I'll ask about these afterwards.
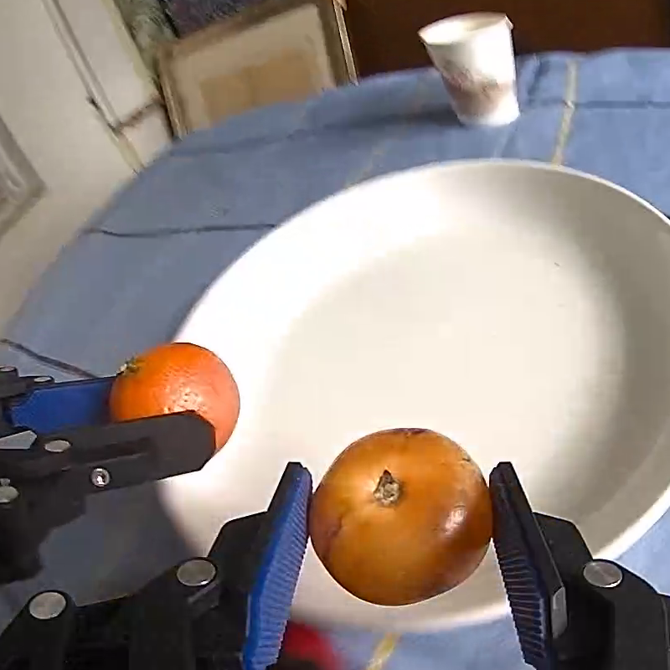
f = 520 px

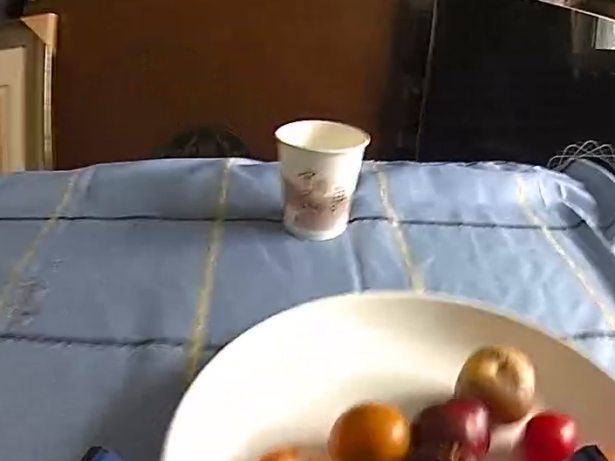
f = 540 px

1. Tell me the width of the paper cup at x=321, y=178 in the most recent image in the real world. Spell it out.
sixty-two millimetres
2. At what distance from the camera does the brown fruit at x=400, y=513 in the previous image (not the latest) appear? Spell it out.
one hundred ten millimetres
